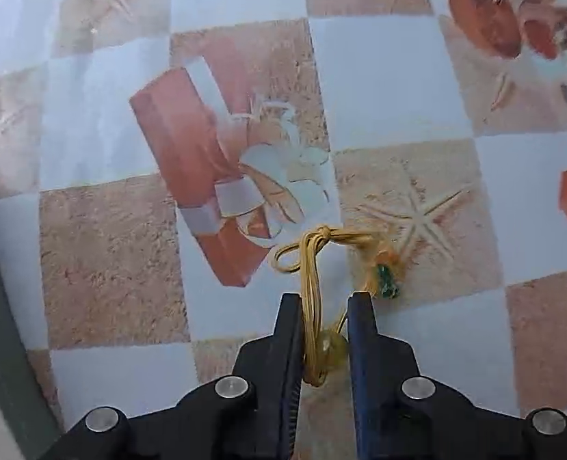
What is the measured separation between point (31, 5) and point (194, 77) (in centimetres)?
11.4

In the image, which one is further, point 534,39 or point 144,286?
point 534,39

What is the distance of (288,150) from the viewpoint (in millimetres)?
165

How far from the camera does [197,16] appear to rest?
0.17 m

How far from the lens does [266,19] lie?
0.17 metres

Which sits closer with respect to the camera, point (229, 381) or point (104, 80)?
point (229, 381)

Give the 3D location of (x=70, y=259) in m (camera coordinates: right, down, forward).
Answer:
(-0.088, 0.013, 0.157)

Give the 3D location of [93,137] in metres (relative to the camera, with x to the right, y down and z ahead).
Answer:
(-0.082, -0.038, 0.165)

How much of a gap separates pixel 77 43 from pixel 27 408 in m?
0.16

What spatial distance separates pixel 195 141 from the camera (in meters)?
0.17

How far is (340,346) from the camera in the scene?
0.430ft

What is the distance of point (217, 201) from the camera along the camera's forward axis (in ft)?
0.53

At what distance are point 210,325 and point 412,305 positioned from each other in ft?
0.26

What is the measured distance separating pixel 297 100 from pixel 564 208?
132 millimetres

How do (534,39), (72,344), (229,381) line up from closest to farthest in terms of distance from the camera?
(229,381) → (72,344) → (534,39)

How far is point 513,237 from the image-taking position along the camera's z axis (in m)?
0.16

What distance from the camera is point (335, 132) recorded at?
0.548 ft

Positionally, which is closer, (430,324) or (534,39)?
(430,324)

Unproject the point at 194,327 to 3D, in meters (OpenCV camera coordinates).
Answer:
(-0.034, 0.037, 0.155)

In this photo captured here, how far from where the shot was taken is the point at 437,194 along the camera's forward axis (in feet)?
0.54

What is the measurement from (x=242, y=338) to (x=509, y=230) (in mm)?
119

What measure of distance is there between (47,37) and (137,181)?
0.318 ft

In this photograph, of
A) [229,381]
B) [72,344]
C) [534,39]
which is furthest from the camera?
[534,39]
